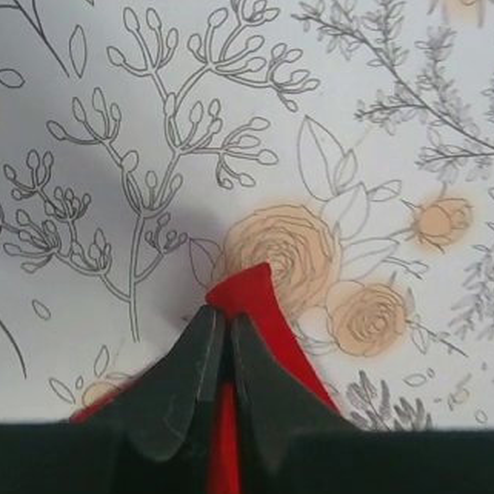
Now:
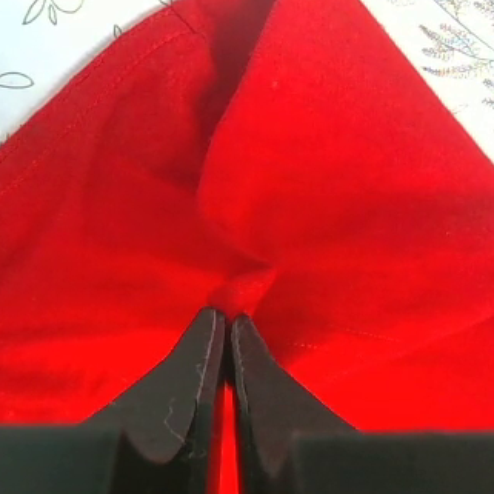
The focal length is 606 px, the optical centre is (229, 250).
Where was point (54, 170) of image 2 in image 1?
out of view
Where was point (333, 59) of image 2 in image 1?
hidden
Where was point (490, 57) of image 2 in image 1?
hidden
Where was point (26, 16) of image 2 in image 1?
hidden
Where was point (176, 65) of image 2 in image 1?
hidden
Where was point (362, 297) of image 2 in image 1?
out of view
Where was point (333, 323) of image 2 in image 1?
out of view
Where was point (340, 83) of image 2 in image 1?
out of view
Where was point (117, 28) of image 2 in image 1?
hidden
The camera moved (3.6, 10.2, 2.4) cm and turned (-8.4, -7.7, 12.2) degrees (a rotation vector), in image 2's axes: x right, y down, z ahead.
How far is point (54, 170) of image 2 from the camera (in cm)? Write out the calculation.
Match in image 1: out of view, so can't triangulate
Estimated depth ≈ 18.7 cm
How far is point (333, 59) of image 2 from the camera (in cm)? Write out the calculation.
Match in image 1: hidden, so can't triangulate
Estimated depth ≈ 18.8 cm
